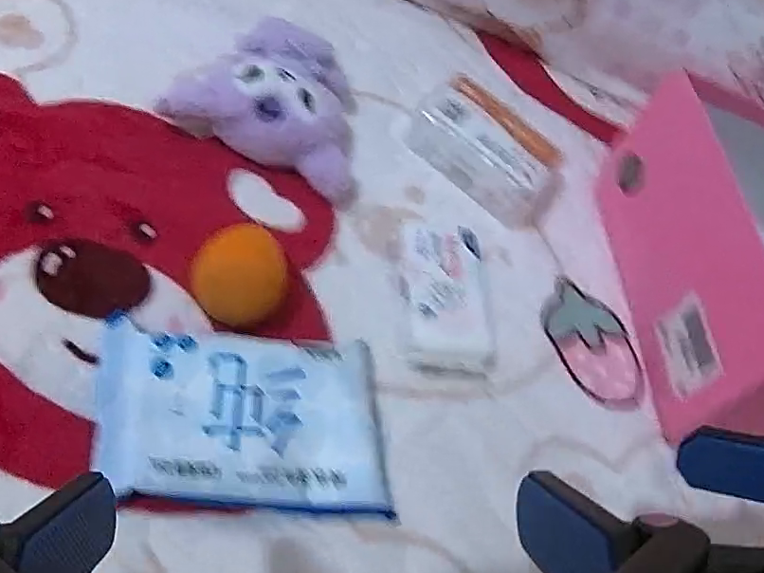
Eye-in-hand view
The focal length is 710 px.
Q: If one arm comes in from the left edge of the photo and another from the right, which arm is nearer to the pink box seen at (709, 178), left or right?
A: Right.
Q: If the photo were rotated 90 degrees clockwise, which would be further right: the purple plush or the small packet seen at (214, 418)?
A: The purple plush.
